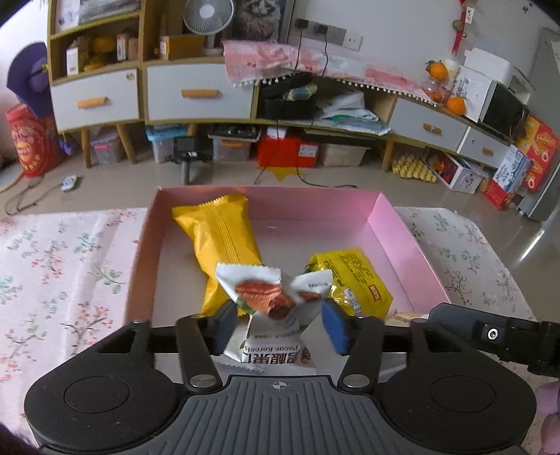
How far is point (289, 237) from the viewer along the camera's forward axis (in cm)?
27.7

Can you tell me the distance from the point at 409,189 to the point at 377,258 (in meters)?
0.992

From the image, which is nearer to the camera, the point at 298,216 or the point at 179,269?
the point at 179,269

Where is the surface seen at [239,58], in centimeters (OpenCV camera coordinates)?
(-13.3, -58.2, 67.7)

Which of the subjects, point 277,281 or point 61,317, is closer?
point 277,281

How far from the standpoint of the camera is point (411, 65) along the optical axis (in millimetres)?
952

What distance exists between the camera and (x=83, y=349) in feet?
0.515

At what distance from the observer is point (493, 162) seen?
1.116 metres

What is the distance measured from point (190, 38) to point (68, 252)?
2.543ft

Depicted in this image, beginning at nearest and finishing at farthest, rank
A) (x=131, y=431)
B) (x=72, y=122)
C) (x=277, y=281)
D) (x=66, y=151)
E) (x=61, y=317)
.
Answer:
(x=131, y=431)
(x=277, y=281)
(x=61, y=317)
(x=72, y=122)
(x=66, y=151)

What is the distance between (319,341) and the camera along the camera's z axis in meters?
0.201

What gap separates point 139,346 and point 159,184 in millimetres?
884

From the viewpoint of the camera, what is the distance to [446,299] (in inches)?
7.56

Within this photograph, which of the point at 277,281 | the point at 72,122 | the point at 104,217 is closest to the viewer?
the point at 277,281

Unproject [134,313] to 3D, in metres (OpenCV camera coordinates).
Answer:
(-0.100, 0.049, 0.153)

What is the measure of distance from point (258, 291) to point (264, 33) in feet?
3.580

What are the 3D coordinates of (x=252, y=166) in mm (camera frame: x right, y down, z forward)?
(-111, -293, 989)

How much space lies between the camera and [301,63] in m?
0.728

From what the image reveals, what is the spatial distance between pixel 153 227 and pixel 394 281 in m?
0.244

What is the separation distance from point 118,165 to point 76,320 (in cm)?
93.2

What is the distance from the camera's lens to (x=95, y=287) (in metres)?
0.198

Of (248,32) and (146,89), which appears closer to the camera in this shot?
(146,89)

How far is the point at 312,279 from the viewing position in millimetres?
142
